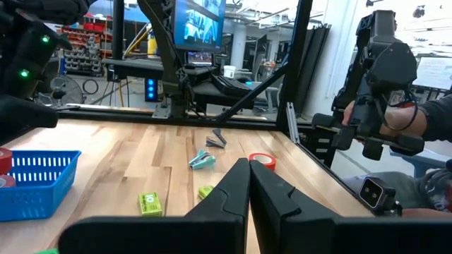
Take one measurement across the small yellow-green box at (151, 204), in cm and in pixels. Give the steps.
Actual size ≈ 3.1 cm
Endpoints: (139, 207), (159, 203)
Size in the image = √((159 - 139)² + (207 - 203)²) = 20 px
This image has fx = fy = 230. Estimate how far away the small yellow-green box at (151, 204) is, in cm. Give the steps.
Depth = focal length · actual size / size in the image = 230 · 3.1 / 20 = 35.6 cm
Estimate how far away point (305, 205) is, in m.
0.063
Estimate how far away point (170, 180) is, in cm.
44.8
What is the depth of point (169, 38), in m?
0.612
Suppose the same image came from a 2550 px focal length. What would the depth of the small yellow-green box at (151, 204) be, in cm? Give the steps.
Depth = focal length · actual size / size in the image = 2550 · 3.1 / 20 = 395.2 cm
